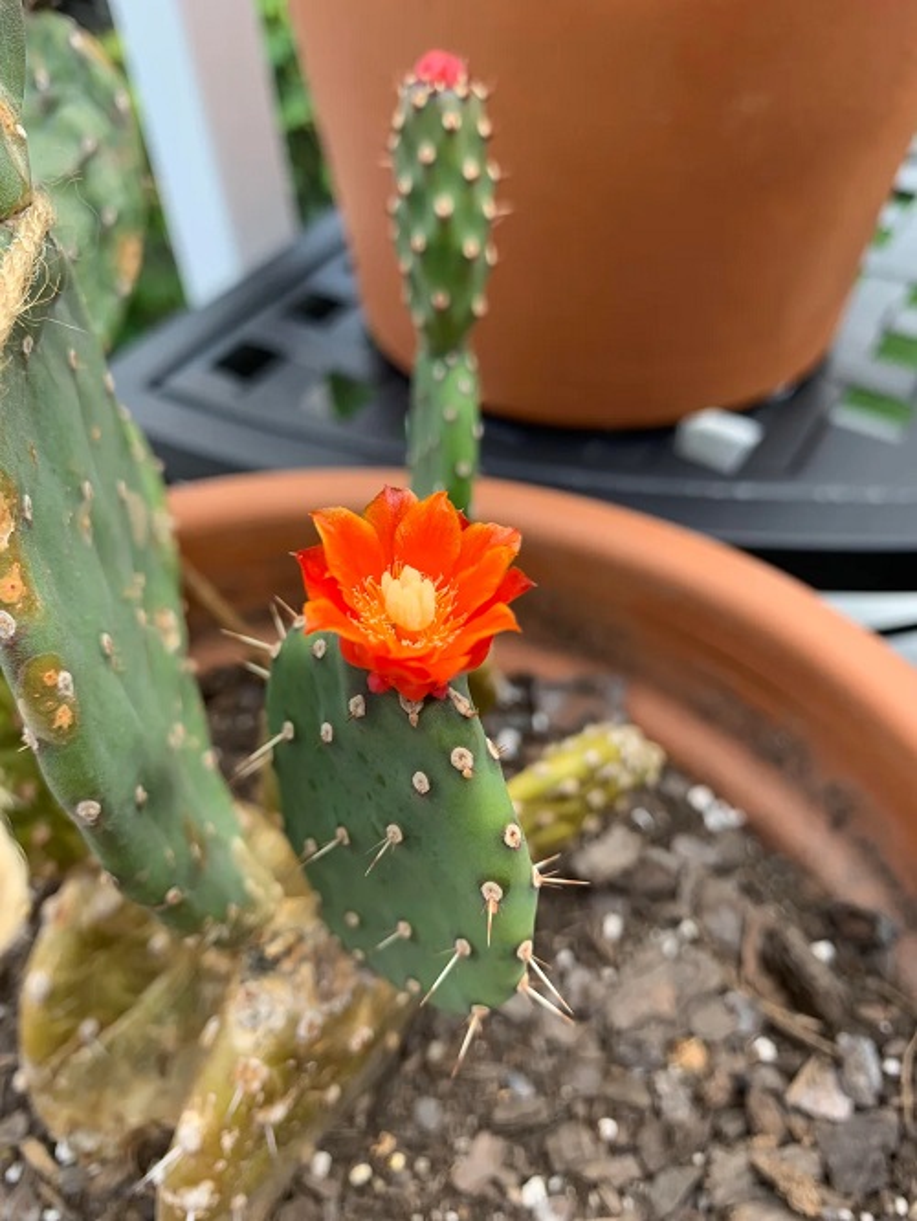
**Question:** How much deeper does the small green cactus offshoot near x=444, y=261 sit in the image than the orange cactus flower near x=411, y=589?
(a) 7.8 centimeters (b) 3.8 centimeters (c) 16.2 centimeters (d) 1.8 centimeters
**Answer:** c

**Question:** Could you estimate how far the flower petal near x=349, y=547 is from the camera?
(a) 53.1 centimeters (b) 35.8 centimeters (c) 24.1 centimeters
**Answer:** b

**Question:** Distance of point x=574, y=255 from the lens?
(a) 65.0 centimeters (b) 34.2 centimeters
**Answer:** a

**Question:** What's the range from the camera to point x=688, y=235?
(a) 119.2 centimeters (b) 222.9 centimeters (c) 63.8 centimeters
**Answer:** c

